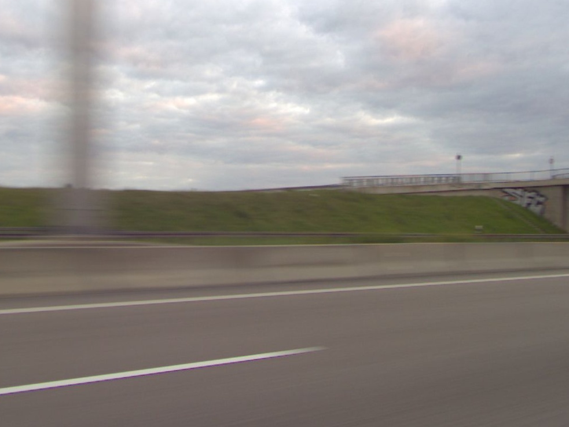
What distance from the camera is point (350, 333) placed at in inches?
302

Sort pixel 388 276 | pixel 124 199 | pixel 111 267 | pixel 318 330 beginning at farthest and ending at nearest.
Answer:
pixel 124 199 > pixel 388 276 > pixel 111 267 > pixel 318 330

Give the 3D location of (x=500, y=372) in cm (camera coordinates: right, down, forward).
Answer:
(210, 152, 615)

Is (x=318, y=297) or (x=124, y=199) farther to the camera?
(x=124, y=199)

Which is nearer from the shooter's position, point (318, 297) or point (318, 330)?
point (318, 330)

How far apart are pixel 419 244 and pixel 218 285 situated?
6599mm

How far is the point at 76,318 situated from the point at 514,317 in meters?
6.70

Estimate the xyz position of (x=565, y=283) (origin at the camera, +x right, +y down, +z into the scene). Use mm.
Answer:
(6738, 1644, 15435)

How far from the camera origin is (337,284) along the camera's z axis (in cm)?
1282

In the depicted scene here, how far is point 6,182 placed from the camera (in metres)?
33.4

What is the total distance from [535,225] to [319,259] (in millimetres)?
57317

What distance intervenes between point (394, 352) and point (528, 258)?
554 inches

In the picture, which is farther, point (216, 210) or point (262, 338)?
point (216, 210)

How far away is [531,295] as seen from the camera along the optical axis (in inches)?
489

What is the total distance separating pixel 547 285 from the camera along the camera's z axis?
14483 mm

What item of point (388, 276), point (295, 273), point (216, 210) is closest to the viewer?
point (295, 273)

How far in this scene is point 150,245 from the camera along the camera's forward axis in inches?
434

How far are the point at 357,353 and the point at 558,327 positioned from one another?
3.80 m

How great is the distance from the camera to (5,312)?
301 inches

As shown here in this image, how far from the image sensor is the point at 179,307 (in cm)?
907

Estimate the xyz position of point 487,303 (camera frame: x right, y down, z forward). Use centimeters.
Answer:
(357, 156, 1107)

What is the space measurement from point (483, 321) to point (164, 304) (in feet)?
16.0

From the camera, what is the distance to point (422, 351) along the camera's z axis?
270 inches
